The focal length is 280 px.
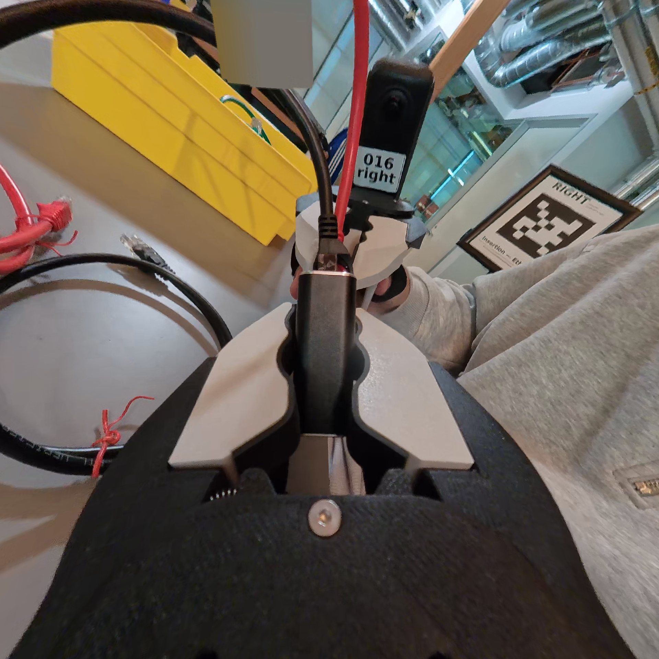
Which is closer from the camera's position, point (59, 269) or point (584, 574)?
point (584, 574)

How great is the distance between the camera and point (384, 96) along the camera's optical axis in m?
0.19

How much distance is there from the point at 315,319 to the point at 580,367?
0.874 ft

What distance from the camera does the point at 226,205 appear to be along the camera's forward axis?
34.3cm

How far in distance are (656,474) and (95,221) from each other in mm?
417

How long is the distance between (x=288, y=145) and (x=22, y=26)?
473 millimetres

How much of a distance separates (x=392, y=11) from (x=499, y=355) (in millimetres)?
6589

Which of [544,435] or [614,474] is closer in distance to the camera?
[614,474]

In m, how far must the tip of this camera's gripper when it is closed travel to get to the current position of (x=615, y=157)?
3.66

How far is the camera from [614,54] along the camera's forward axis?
86.17 inches

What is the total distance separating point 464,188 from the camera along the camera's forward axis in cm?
361.7

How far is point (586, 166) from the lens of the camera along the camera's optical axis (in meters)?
2.44

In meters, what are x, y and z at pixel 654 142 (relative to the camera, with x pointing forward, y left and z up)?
(2.165, -2.543, 1.463)

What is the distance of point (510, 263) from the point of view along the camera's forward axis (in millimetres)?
733

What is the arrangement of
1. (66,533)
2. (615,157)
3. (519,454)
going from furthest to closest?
(615,157)
(66,533)
(519,454)

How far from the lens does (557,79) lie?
2.97m

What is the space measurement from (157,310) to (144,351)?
0.04 metres

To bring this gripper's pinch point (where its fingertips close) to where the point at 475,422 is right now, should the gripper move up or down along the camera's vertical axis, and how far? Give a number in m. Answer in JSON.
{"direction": "down", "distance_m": 0.033}

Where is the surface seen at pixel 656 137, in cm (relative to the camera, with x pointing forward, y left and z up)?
(213.2, -252.2, 147.9)

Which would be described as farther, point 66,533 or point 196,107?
point 196,107

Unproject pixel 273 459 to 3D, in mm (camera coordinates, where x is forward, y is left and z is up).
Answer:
(71, 15, -33)

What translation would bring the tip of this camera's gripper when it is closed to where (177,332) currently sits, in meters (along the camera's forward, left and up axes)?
(0.041, 0.101, -0.011)

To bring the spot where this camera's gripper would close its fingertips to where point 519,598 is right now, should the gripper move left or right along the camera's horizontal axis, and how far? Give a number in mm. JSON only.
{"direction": "right", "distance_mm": 30}

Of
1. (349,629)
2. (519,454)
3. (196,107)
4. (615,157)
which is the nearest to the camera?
(349,629)

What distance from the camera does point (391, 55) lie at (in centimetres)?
492.1

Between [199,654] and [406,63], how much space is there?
0.863 feet

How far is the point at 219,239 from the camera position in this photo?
0.31 m
